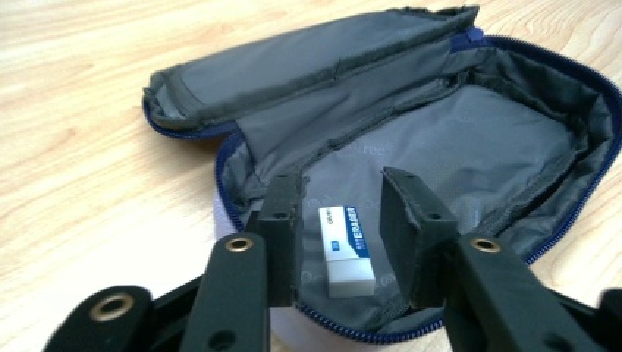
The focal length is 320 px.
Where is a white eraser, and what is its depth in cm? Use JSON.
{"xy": [346, 253], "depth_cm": 13.9}
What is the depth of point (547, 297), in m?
0.05
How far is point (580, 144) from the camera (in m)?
0.17
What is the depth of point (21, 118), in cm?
20.0
